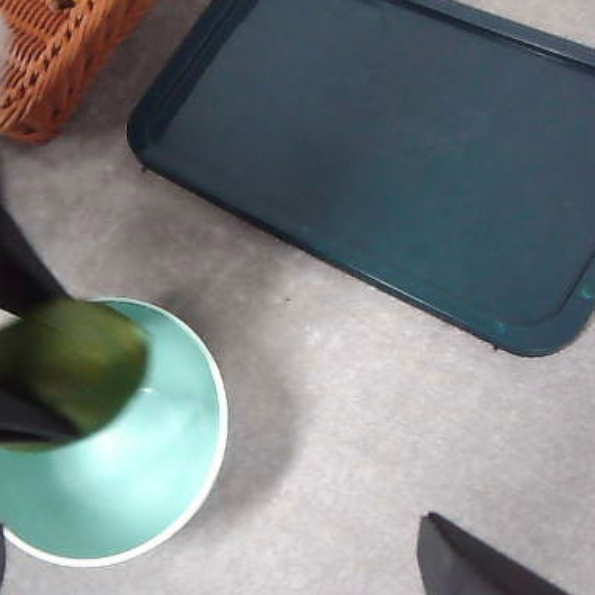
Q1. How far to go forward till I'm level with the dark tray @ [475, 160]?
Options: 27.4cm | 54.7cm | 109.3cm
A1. 27.4cm

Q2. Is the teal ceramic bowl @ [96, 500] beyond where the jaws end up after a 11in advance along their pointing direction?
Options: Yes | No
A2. No

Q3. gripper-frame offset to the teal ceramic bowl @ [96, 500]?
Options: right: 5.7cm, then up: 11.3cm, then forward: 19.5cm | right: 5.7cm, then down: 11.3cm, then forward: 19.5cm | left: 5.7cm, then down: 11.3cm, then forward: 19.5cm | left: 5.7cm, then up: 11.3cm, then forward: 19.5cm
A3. left: 5.7cm, then down: 11.3cm, then forward: 19.5cm

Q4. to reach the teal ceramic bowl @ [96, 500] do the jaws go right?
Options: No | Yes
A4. No

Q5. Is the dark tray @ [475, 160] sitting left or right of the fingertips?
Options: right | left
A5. right

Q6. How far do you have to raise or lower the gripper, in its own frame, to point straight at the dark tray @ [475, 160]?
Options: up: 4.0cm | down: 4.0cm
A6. up: 4.0cm

